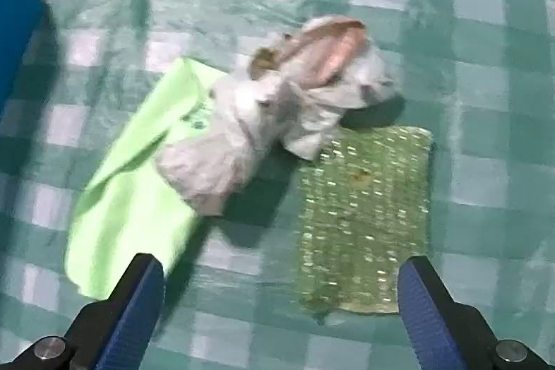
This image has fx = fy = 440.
Q1. If the camera swivels sideways, in which direction, right or left, does the sequined green pouch get centred before it is lost?
A1. right

Q2. If the sequined green pouch's image x-coordinate (increasing rightward) were mistakenly reported using the grey rabbit toy's, would the value be too small or too large?
A2. too small

